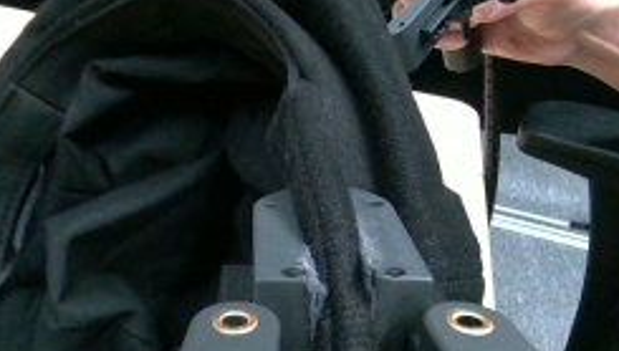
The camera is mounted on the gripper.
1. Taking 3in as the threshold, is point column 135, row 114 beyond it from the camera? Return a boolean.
true
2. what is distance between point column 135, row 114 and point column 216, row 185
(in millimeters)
35mm
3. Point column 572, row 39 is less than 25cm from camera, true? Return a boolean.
false
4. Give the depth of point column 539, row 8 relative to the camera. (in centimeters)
35.1cm
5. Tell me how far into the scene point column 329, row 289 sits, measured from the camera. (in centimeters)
8.3cm
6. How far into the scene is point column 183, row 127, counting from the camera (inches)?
7.1in
